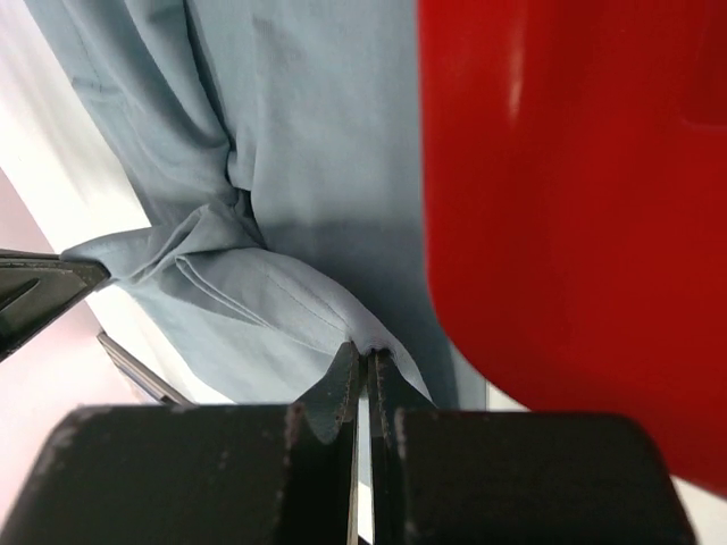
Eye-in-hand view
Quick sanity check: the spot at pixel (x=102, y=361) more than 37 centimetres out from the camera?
Yes

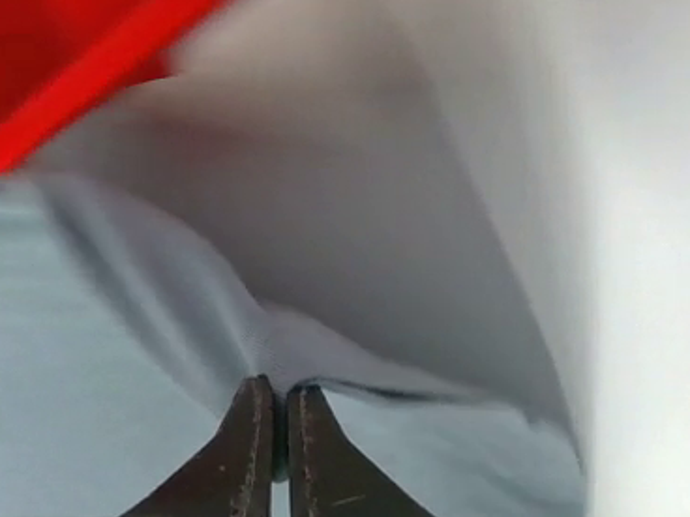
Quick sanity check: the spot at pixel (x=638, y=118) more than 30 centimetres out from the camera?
No

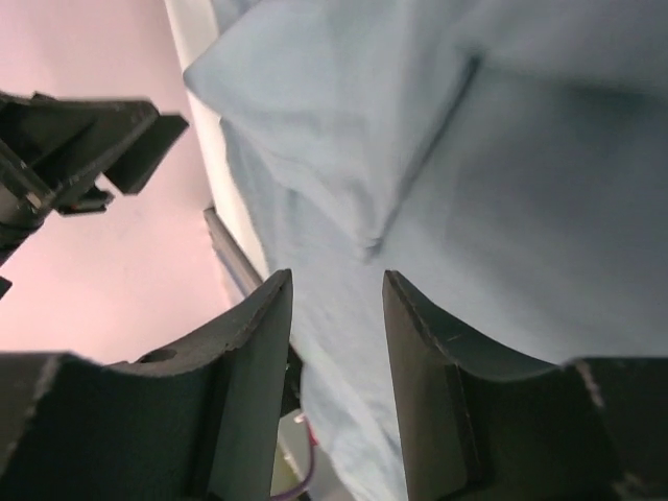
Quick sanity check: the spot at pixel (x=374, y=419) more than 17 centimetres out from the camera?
Yes

